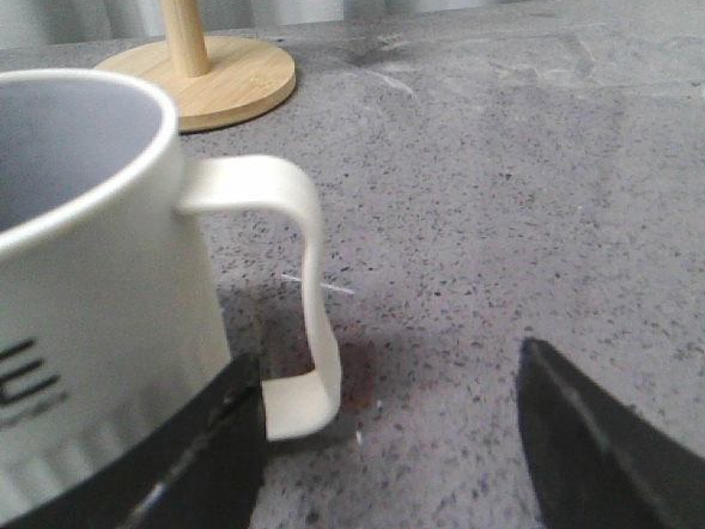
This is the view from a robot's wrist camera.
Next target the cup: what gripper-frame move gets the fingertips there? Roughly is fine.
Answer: Left: 0.05 m, up: 0.02 m and back: 0.01 m
